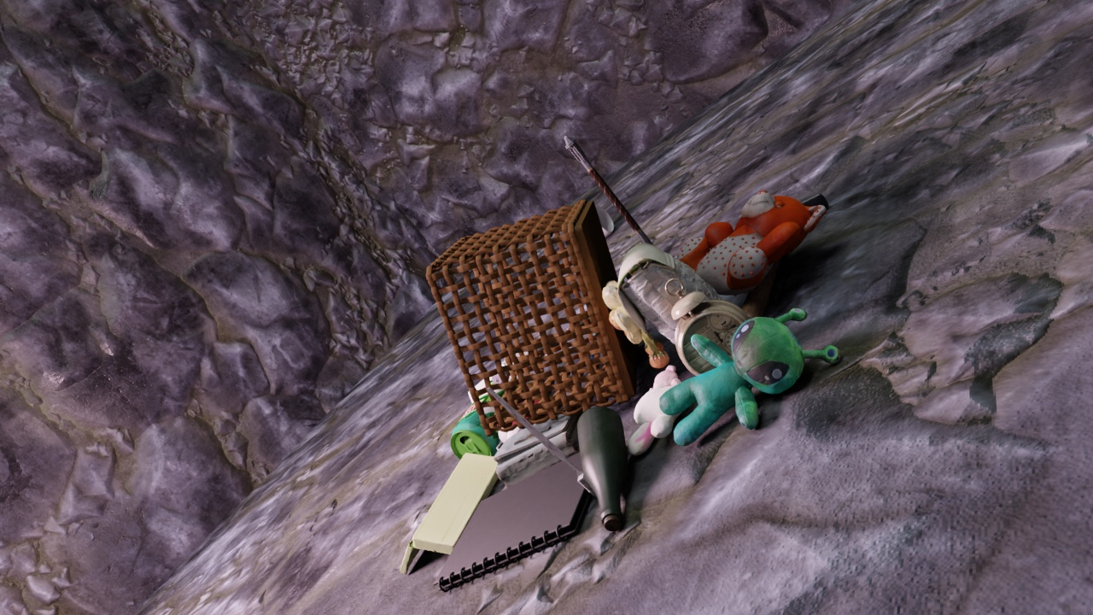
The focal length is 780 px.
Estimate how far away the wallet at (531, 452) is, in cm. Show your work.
Edges: (494, 457), (569, 421)
Actual size ≈ 11.8 cm
Size in the image = √((569 − 494)² + (457 − 421)²) = 83 px
Depth = focal length × actual size / size in the image = 780 × 11.8 / 83 = 110.9 cm
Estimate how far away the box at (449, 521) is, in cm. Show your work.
Edges: (483, 454), (407, 574)
Actual size ≈ 20.7 cm
Size in the image = √((483 − 407)² + (574 − 454)²) = 142 px
Depth = focal length × actual size / size in the image = 780 × 20.7 / 142 = 113.7 cm
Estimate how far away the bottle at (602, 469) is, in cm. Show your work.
Edges: (600, 407), (611, 531)
Actual size ≈ 14.1 cm
Size in the image = √((611 − 600)² + (531 − 407)²) = 124 px
Depth = focal length × actual size / size in the image = 780 × 14.1 / 124 = 88.7 cm
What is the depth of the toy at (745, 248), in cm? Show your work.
Edges: (719, 294), (821, 195)
Actual size ≈ 18.7 cm
Size in the image = √((821 − 719)² + (294 − 195)²) = 142 px
Depth = focal length × actual size / size in the image = 780 × 18.7 / 142 = 102.7 cm
